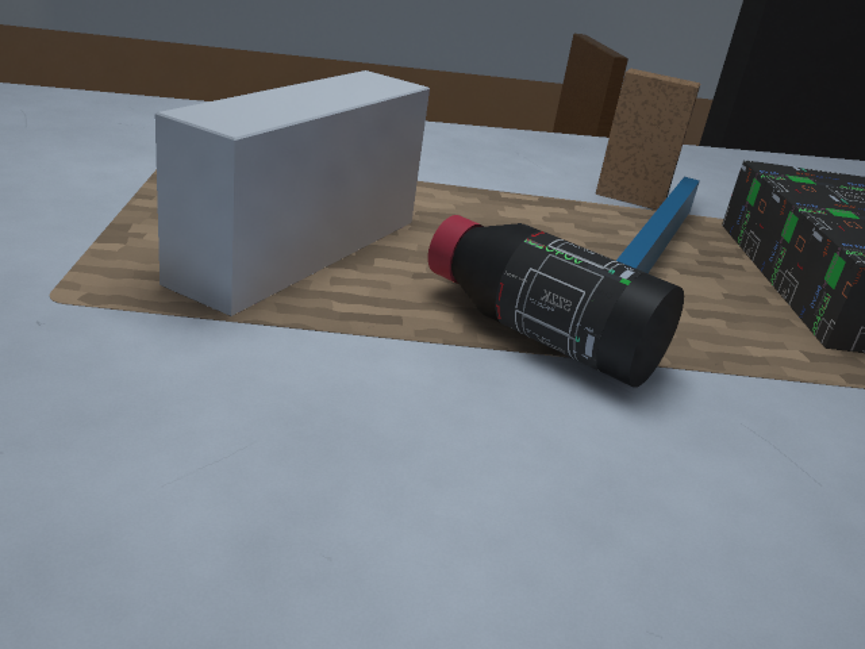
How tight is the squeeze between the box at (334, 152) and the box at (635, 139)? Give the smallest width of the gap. approx. 16.0 cm
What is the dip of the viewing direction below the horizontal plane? approx. 29 deg
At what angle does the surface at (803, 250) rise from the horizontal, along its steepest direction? approx. 90 deg
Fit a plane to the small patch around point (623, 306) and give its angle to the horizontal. approx. 48 deg
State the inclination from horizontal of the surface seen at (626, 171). approx. 90 deg
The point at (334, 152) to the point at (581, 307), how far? approx. 13.5 cm
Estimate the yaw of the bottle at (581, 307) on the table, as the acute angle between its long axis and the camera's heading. approx. 56 deg
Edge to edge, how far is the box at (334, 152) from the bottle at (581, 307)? approx. 5.0 cm
